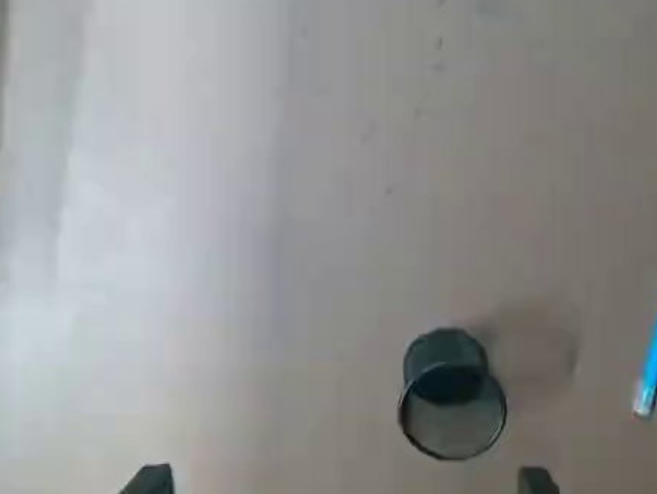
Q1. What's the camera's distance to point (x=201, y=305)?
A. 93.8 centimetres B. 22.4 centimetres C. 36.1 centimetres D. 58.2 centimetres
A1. D

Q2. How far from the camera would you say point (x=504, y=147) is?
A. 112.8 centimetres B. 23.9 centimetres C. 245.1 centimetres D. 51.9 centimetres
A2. D

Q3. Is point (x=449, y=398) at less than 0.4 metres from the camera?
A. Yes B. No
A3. B

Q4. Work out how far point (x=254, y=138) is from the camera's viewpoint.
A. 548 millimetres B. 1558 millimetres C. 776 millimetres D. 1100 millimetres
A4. A

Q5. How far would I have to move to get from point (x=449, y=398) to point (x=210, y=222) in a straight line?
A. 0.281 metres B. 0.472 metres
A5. A

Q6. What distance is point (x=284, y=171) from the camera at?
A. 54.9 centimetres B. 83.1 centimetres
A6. A

